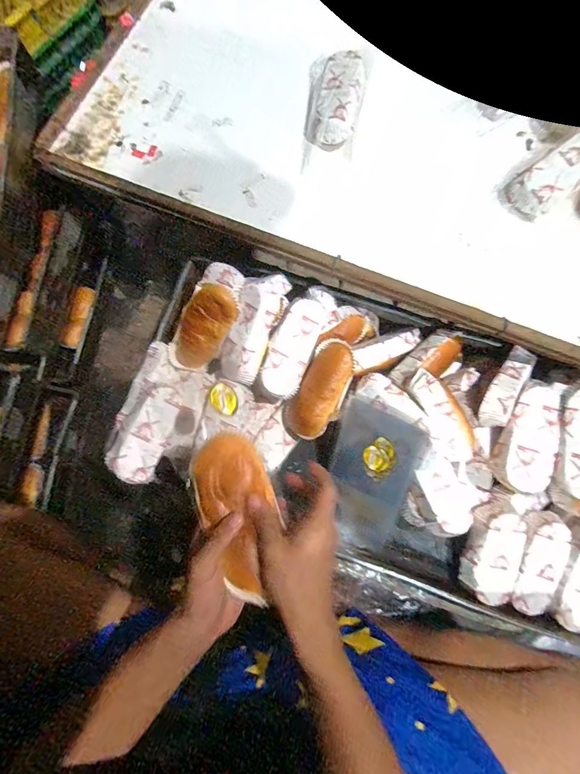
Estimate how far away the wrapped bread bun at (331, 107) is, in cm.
52.0
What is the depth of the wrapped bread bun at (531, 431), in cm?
46.9
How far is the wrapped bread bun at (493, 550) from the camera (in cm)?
49.1
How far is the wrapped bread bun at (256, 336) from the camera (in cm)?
50.4
